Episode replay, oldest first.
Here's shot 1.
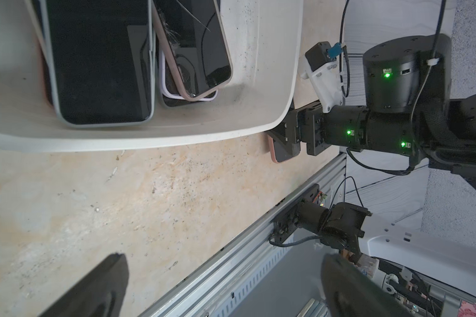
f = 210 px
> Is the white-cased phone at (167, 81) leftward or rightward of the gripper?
left
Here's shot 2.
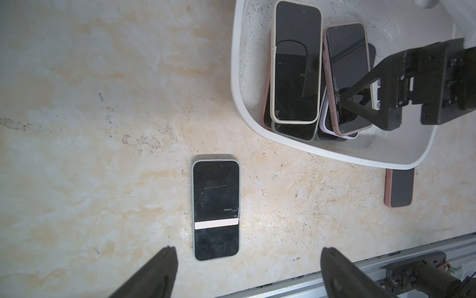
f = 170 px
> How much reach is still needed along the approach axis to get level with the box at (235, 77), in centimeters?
approx. 13.5 centimetres
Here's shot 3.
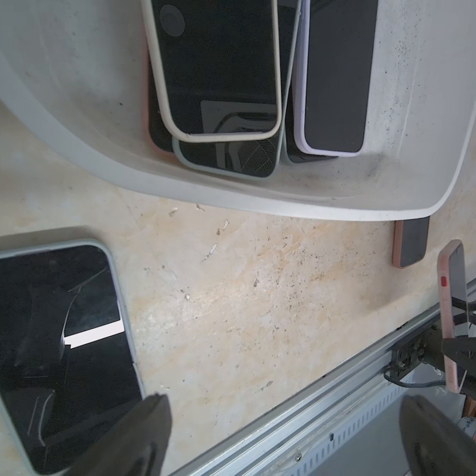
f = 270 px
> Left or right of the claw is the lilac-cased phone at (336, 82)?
right
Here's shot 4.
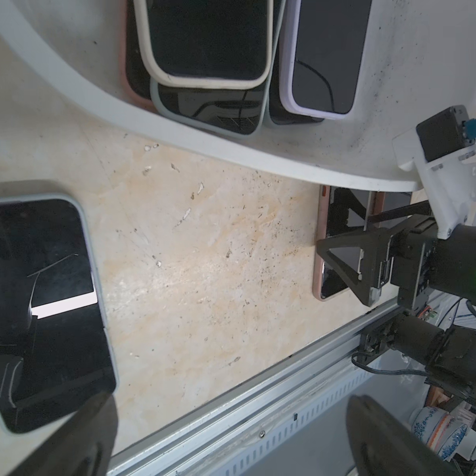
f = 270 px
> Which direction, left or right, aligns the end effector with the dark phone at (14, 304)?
left
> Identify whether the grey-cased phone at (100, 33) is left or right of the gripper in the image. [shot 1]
left
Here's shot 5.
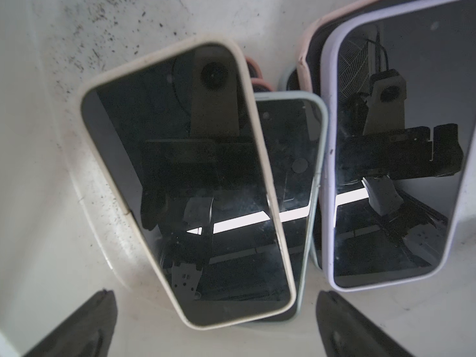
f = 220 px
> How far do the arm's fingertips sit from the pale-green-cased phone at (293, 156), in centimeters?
approx. 7.1 centimetres
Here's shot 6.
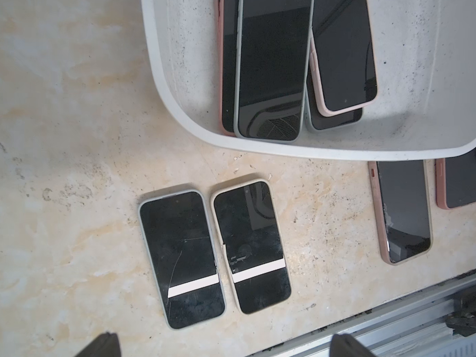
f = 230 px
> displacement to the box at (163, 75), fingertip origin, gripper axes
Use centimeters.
left 4.0 centimetres, then up 9.4 centimetres, then forward 13.1 centimetres
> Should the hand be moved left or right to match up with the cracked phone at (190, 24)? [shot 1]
left
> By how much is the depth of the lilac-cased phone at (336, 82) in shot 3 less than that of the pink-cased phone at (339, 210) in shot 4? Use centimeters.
8.1 centimetres
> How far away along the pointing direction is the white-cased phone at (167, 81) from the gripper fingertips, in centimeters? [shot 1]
approx. 16.2 centimetres
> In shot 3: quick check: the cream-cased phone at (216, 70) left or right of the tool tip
left
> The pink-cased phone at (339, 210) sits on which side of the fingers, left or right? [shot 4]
right
